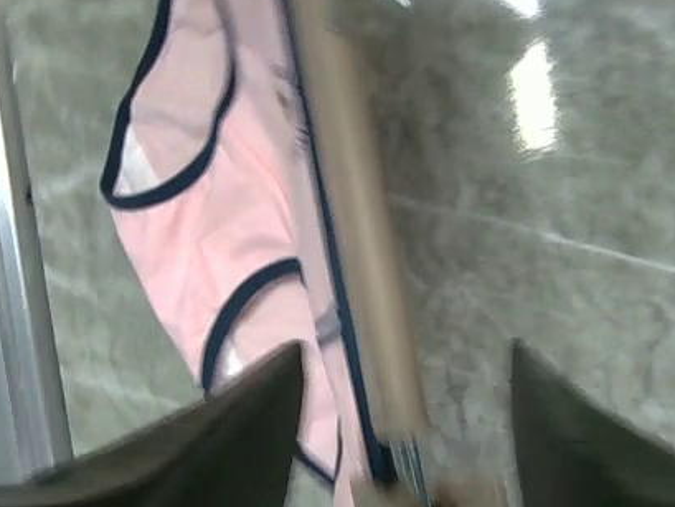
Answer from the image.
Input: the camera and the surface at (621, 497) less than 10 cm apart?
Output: yes
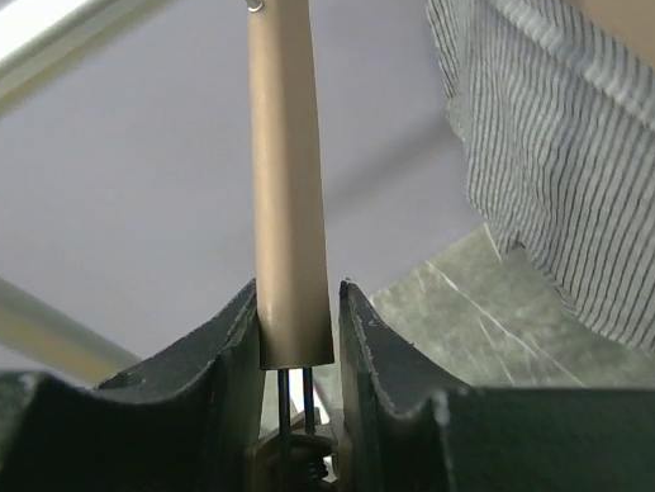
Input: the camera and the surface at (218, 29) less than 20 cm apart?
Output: no
